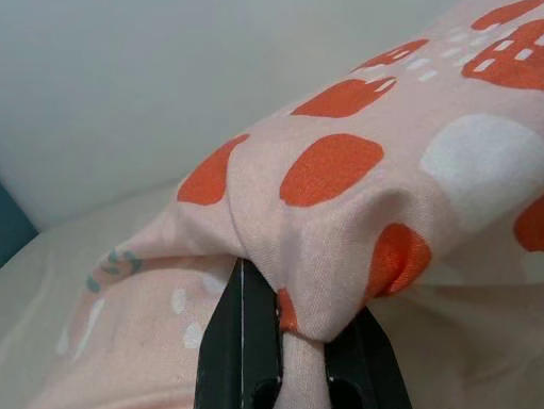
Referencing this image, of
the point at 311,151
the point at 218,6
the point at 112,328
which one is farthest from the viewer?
the point at 218,6

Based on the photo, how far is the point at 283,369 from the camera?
70 mm

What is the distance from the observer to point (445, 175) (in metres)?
0.08

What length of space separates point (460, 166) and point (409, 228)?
1.6cm

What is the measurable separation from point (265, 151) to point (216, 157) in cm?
2.8

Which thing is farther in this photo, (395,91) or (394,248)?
(395,91)

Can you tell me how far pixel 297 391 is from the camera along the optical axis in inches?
2.68

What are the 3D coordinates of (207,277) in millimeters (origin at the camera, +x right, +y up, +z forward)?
(-19, -21, 123)

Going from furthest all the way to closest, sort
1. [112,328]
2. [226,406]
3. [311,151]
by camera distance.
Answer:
[112,328] > [311,151] > [226,406]

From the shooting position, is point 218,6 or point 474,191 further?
point 218,6

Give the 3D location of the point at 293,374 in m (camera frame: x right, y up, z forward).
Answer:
(0.003, -0.027, 0.069)

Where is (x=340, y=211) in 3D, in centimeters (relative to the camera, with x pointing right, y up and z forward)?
(1.1, -0.1, 7.1)

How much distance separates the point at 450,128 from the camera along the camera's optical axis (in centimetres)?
8.6

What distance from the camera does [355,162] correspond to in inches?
3.36

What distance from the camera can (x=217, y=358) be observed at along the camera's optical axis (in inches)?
2.75

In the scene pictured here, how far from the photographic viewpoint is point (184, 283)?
5.11 inches

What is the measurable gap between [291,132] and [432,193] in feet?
0.16

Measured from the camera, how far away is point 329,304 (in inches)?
2.75

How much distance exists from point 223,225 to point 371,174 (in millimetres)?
36

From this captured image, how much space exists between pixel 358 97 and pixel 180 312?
0.08 meters

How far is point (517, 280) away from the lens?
0.389 ft

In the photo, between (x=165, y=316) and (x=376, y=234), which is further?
(x=165, y=316)
